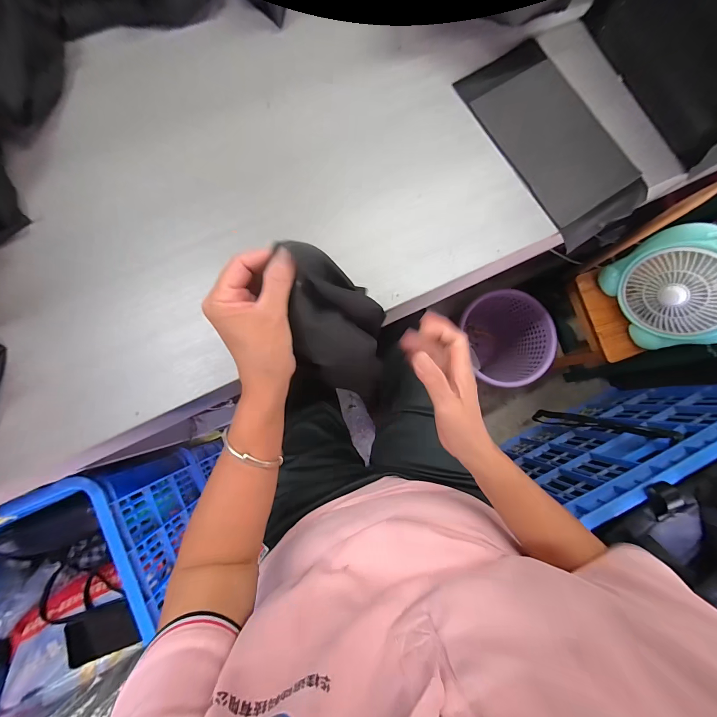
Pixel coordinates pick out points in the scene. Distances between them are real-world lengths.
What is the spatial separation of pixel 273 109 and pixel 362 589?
0.570 metres

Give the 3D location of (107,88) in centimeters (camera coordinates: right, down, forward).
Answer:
(-31.3, -33.7, 38.7)

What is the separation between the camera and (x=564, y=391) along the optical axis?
1171 millimetres

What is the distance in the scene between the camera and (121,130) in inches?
15.19

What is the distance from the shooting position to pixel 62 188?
37.1 cm

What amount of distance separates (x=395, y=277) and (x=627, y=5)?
481mm

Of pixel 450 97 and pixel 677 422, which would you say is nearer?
pixel 450 97

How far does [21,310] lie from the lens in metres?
0.360

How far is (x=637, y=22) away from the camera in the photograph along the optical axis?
1.364 feet

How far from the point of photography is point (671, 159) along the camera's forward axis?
0.447m

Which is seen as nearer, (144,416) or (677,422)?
(144,416)

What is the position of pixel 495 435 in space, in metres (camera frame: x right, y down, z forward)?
(0.493, 0.278, 1.118)

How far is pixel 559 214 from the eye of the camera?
0.435 m

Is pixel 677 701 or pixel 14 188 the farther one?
pixel 14 188

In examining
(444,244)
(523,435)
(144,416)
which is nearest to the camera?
(144,416)

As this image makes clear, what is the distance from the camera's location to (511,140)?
1.438 ft

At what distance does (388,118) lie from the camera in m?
0.445

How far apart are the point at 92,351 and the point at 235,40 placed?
437 mm

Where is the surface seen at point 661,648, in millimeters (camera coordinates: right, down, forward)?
(178, 170, 182)

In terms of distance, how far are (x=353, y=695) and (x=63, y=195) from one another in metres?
0.560

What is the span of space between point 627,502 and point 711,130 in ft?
1.812

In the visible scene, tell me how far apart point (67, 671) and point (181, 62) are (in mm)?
1008

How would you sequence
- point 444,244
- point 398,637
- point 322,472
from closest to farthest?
point 398,637 → point 444,244 → point 322,472
